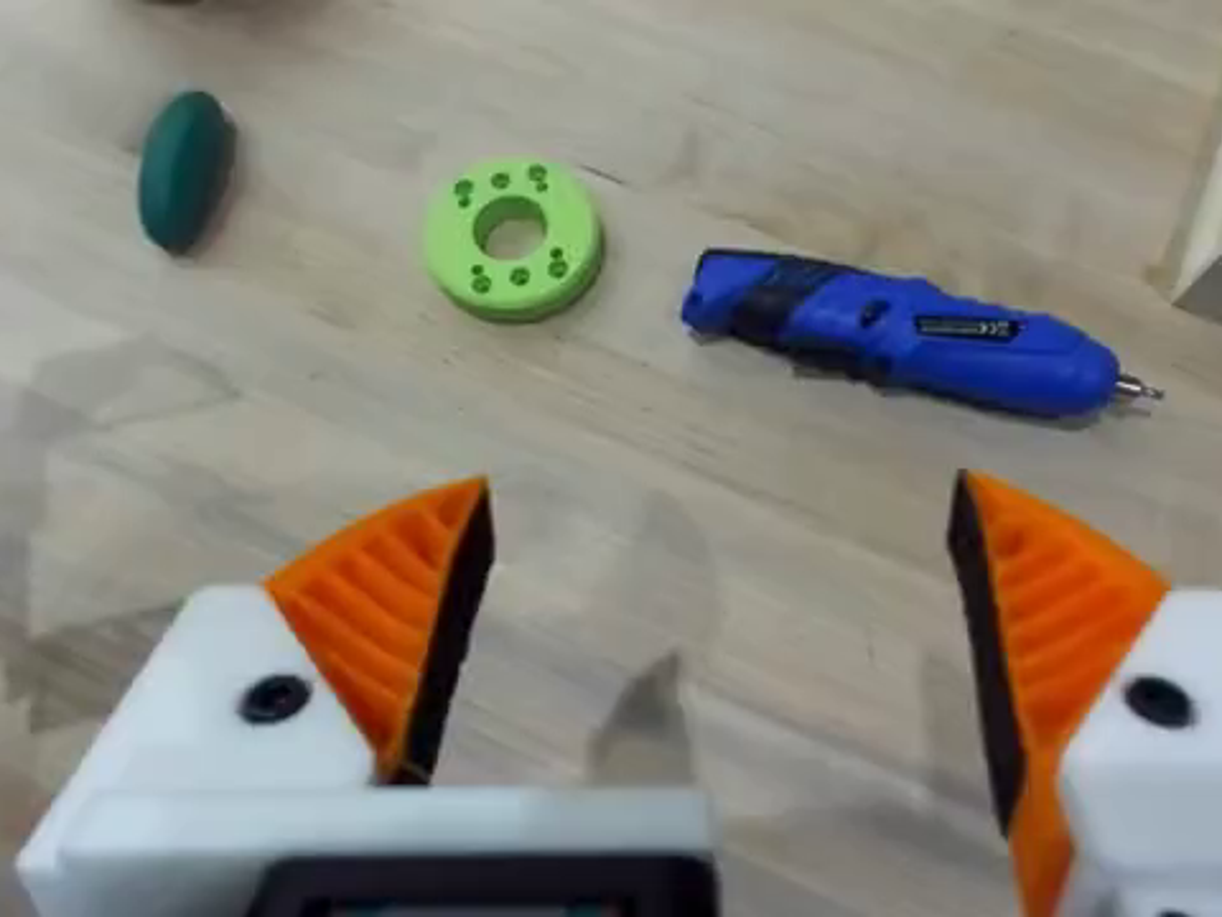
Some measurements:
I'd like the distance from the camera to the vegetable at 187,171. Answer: about 18.8 inches
